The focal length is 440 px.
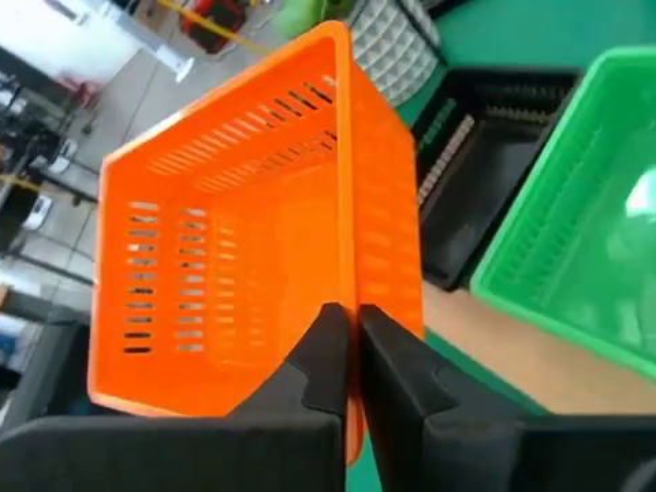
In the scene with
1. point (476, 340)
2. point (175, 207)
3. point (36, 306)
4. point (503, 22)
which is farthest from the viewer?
point (36, 306)

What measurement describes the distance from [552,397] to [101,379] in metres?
0.246

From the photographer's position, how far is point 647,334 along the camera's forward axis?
23.7 cm

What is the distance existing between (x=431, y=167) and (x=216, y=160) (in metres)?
0.213

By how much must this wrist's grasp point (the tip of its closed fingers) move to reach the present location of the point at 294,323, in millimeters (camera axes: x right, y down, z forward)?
(-22, 15, 91)

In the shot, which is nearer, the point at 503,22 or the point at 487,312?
the point at 487,312

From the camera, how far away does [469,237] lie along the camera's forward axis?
0.336 m

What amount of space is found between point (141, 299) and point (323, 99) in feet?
0.428

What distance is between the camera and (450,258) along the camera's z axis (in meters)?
0.339

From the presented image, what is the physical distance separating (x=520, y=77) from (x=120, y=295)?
286mm

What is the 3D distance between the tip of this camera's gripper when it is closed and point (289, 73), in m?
0.091

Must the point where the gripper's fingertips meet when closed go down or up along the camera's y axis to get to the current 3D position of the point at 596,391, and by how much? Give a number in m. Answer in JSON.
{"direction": "down", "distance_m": 0.062}

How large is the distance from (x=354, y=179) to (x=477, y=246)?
17.8 centimetres

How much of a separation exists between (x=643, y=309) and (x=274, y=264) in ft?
0.661

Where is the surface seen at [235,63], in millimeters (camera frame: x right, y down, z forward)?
(-796, -1568, 3784)

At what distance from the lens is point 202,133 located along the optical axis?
0.184 m

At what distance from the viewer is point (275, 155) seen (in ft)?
0.654

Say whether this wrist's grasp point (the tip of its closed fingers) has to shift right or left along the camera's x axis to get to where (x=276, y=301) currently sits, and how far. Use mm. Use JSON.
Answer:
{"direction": "left", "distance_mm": 31}

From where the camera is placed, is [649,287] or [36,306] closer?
[649,287]

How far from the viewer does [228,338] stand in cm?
22.1

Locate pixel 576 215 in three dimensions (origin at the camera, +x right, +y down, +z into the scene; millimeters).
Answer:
(151, -19, 274)

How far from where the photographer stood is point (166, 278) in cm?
22.4

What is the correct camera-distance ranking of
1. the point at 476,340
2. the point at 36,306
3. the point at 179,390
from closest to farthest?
the point at 179,390 → the point at 476,340 → the point at 36,306

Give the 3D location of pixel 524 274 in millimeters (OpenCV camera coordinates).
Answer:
(116, 17, 266)

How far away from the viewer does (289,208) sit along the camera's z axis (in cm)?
21.3

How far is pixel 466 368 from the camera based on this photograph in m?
0.312

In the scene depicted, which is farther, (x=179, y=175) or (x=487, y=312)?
(x=487, y=312)
